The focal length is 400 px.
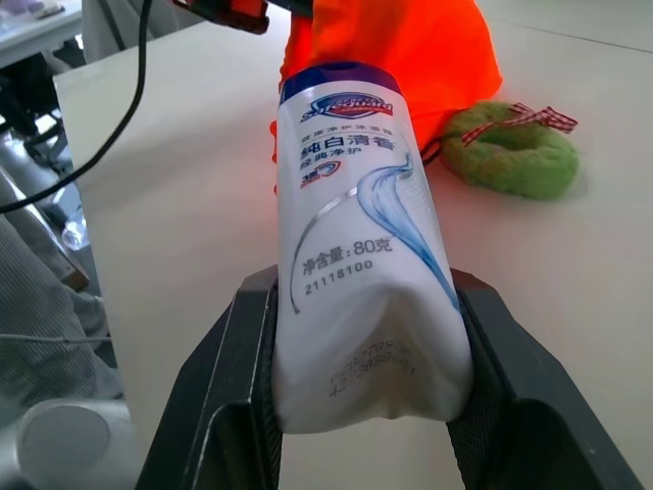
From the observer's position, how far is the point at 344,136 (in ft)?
0.304

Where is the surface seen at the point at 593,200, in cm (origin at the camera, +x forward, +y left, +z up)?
(19.2, -13.1, 2.1)

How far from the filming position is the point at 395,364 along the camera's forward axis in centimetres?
6.5

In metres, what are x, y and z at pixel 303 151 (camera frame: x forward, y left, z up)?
(0.095, 0.004, 0.022)

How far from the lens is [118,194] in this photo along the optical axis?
28.4cm

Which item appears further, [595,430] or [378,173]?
[378,173]

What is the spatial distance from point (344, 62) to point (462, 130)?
4.96 inches

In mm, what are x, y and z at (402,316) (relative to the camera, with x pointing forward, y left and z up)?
(61, -12, -11)

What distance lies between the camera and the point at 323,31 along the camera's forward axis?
0.431 ft

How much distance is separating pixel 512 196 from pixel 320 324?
179mm

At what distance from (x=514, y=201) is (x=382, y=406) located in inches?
6.60

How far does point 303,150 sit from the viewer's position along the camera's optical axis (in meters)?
0.095

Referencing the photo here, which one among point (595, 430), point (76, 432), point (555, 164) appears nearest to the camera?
point (595, 430)

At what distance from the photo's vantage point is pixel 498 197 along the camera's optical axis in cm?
20.8

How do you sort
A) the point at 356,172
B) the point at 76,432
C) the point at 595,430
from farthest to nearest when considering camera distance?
the point at 76,432, the point at 356,172, the point at 595,430

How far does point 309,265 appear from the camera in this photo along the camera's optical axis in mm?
69

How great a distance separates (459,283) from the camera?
0.249ft

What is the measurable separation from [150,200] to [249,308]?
0.756 feet

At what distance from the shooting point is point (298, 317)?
6.5cm

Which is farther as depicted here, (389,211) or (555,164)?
(555,164)

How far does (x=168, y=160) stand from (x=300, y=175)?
242mm

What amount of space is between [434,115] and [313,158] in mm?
137

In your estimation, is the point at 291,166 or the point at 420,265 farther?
the point at 291,166
